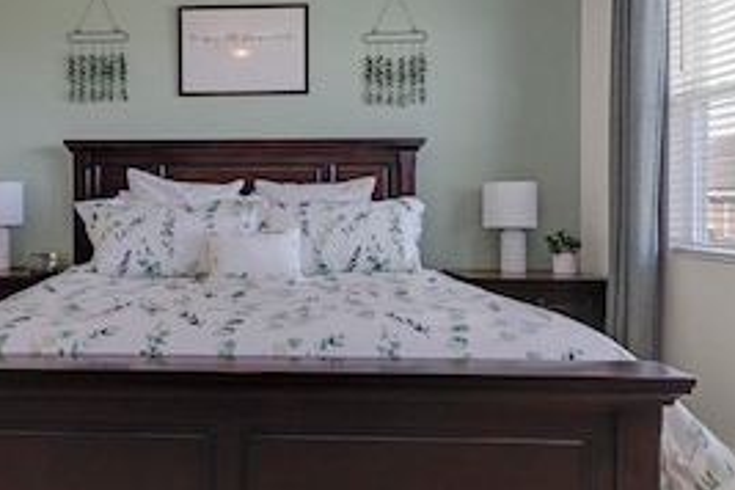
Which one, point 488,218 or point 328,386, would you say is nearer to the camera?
point 328,386

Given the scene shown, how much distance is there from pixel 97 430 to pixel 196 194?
2.29 m

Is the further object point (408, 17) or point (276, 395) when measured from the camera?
point (408, 17)

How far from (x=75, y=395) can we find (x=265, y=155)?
261 cm

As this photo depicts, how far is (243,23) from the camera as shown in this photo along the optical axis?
4.19 m

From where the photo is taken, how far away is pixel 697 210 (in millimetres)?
3803

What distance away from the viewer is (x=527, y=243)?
4.54 meters

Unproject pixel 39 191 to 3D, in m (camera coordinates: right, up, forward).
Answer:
(-1.87, 0.31, 4.06)

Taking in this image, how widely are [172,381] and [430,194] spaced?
2909mm

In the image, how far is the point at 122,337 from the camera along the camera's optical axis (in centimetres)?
193

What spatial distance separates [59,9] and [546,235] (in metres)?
3.01

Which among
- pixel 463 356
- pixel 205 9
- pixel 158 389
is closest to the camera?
pixel 158 389

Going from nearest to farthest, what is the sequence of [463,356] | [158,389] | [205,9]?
[158,389]
[463,356]
[205,9]

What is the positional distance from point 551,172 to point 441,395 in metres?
2.97

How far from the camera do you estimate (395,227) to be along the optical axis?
12.0 feet

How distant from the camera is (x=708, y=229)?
3.73 metres

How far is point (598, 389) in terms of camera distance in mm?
1860

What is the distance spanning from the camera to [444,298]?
2.71m

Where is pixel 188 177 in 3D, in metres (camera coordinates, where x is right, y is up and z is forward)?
(-0.99, 0.37, 4.08)

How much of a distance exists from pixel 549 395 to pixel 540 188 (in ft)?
9.37

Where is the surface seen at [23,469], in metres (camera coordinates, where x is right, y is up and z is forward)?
(-0.80, -0.53, 1.67)

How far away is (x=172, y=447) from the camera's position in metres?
1.74
